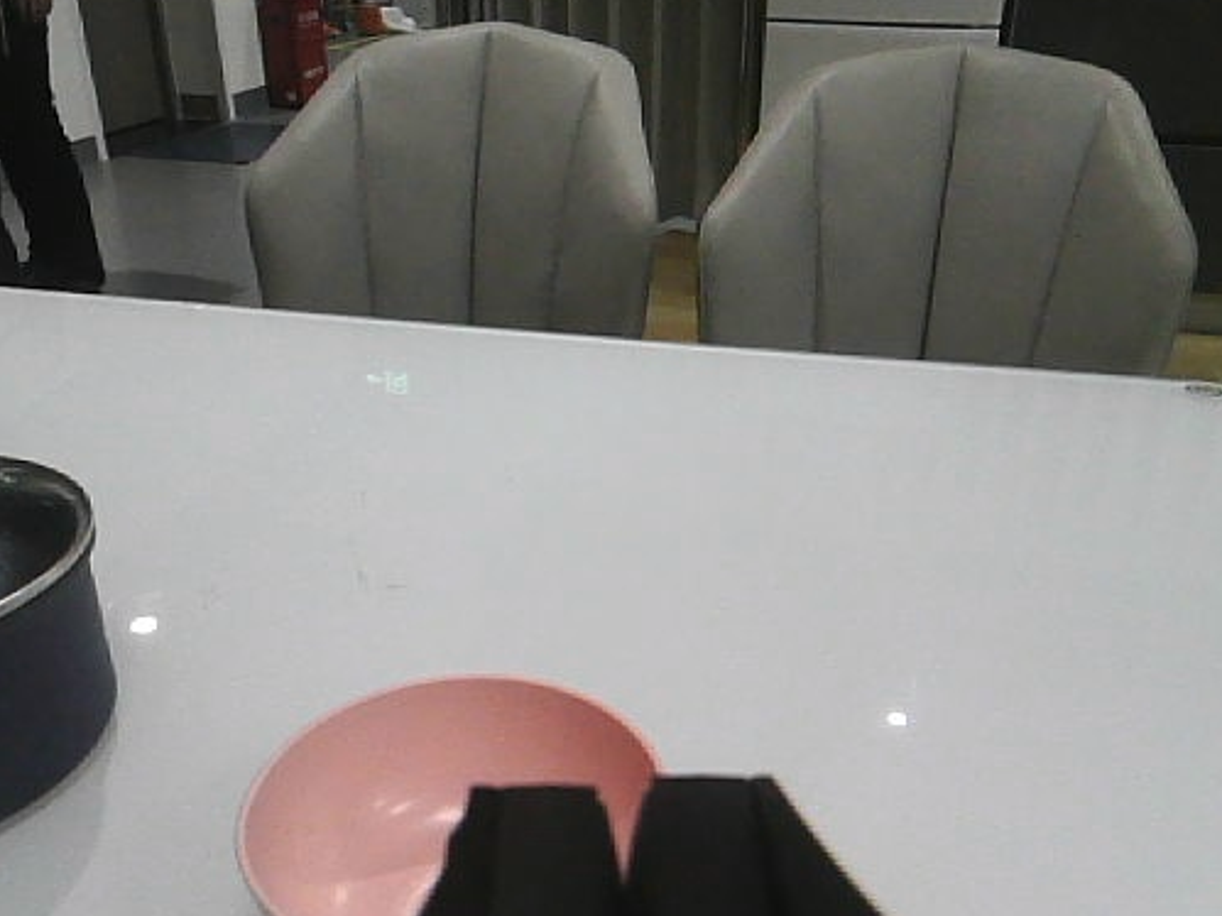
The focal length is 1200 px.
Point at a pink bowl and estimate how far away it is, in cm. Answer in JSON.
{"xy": [348, 821], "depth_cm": 40.9}
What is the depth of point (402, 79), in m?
1.364
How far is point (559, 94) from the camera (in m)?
1.325
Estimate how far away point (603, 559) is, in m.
0.632
